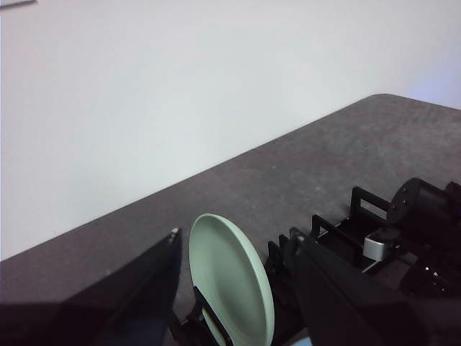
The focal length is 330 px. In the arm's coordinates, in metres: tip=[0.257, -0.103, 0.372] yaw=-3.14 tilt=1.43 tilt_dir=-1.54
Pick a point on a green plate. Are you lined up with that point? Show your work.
Green plate: at (230, 282)
Going straight down, the gripper lands: below the picture
Gap right in the picture ≈ -0.057 m
Gap up in the picture ≈ 0.233 m
Picture right, in the arm's axes = (cos(yaw), sin(yaw)) = (cos(-3.14), sin(-3.14)) = (-1.000, -0.002)
Picture up, in the arm's axes = (-sin(yaw), cos(yaw)) = (0.002, -1.000)
Move = gap right * picture right + gap up * picture up = -0.057 * (-1.000, -0.002) + 0.233 * (0.002, -1.000) = (0.057, -0.233) m
Goal = tip + move = (0.257, -0.103) + (0.057, -0.233) = (0.314, -0.336) m
Distance to move = sqrt(0.057^2 + (-0.233)^2) = 0.240 m
Lined up (within 0.02 m)? 0.240 >= 0.02, so no
